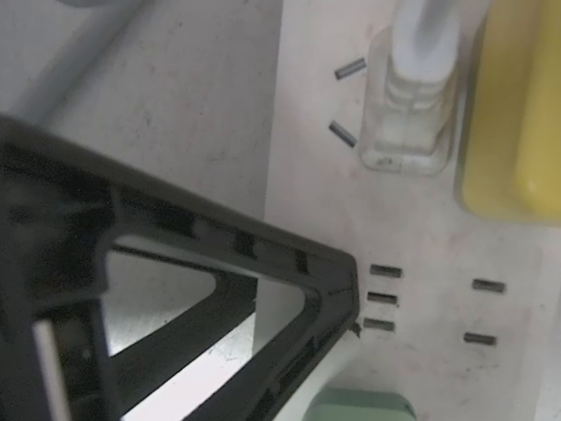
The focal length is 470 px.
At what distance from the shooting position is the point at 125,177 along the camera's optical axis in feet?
0.226

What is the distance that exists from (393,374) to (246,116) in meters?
0.076

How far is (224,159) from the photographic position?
0.136 metres

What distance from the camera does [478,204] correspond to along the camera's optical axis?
0.092 metres

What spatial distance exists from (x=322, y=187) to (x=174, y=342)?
0.052 metres

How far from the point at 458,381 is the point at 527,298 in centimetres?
2.4

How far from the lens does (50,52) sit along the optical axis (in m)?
0.137

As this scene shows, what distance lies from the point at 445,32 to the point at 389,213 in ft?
0.123

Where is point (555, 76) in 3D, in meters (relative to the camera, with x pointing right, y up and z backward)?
(0.038, 0.017, -0.067)

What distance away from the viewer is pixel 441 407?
0.347 ft

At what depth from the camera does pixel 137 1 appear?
136mm

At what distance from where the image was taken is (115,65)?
137 mm

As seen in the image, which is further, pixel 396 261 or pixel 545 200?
pixel 396 261

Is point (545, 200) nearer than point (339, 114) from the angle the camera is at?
Yes

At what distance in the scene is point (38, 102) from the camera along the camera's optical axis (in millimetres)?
137

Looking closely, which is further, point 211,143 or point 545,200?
point 211,143

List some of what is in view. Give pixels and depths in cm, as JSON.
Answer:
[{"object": "power strip", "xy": [425, 304], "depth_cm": 10.6}]

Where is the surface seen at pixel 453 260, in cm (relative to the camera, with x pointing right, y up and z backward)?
(3.9, -1.1, -10.5)
